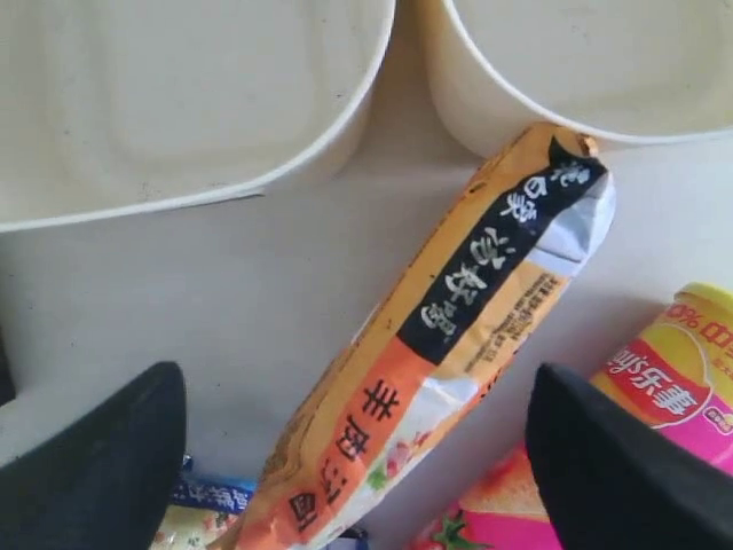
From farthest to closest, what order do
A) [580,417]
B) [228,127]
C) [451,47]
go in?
1. [228,127]
2. [451,47]
3. [580,417]

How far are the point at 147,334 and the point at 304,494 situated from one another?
6.19 inches

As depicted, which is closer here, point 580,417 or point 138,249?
point 580,417

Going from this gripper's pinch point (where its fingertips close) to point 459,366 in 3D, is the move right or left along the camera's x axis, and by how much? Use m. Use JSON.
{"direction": "right", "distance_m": 0.026}

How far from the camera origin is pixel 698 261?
0.899 ft

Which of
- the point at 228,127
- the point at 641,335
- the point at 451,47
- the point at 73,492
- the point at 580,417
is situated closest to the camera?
the point at 73,492

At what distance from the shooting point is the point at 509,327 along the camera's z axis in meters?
0.15

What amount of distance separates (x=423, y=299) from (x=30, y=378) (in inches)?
9.54

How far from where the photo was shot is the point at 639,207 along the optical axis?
0.28 metres

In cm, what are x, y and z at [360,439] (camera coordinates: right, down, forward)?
(-0.1, 5.4, 16.1)

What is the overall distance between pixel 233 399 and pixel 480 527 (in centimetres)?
13.3

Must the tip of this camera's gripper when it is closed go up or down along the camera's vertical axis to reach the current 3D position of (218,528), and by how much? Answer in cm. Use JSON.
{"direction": "down", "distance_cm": 6.9}

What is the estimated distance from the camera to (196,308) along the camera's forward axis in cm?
29.1

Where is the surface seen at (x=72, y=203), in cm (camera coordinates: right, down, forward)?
(-14.5, -2.3, 28.3)

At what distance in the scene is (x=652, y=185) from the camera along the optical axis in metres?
0.28

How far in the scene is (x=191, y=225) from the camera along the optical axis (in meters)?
0.29

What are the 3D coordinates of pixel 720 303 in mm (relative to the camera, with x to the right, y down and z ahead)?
(144, 21, 231)

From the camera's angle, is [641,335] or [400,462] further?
[641,335]

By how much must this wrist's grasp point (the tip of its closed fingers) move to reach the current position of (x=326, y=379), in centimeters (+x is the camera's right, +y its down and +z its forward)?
(-1.1, 1.0, 6.1)

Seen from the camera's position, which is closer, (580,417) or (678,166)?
(580,417)

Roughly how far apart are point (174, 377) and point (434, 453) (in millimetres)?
206

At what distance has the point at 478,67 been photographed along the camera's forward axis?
148 millimetres

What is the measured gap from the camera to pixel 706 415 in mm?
215

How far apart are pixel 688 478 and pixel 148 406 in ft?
0.27

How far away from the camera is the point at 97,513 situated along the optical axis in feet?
0.25

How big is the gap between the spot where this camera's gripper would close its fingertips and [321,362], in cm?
17.1

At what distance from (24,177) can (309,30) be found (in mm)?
148
